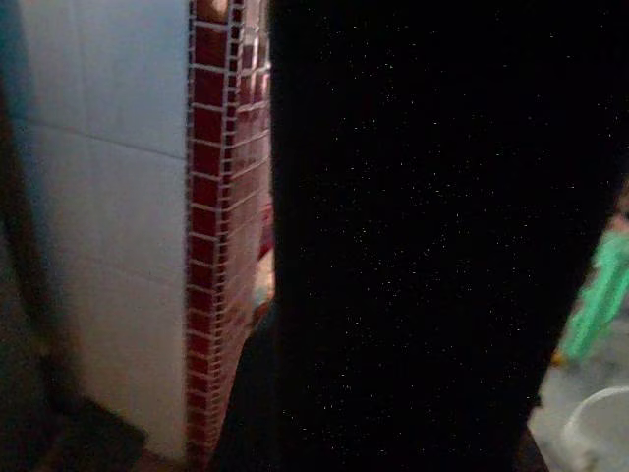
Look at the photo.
[INFO] line length the spot at pixel (x=106, y=23) to the spot at pixel (x=28, y=115) (cm): 22
[INFO] distant one of the spot at pixel (x=28, y=115), the spot at pixel (x=226, y=127): spot at pixel (x=28, y=115)
[INFO] foreground pick, the spot at pixel (x=127, y=255) vs the spot at pixel (x=76, y=49): spot at pixel (x=76, y=49)
[INFO] range to the spot at pixel (x=106, y=23) (cm): 52
[INFO] camera range to the spot at pixel (x=168, y=95) (cm): 53
